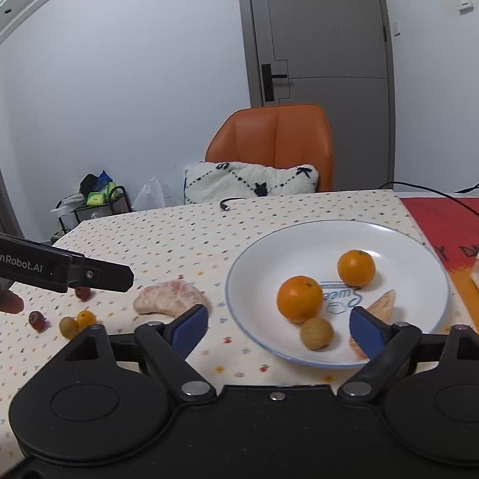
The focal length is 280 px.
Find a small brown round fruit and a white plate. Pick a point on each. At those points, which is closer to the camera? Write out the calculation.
Small brown round fruit: at (316, 332), depth ≈ 20.6 cm
White plate: at (409, 254), depth ≈ 27.0 cm
Comparison: 20.6 < 27.0
Answer: small brown round fruit
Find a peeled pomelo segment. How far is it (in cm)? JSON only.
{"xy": [382, 304], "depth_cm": 20.7}
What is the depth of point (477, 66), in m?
0.612
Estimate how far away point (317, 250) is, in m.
0.322
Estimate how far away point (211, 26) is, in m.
1.255
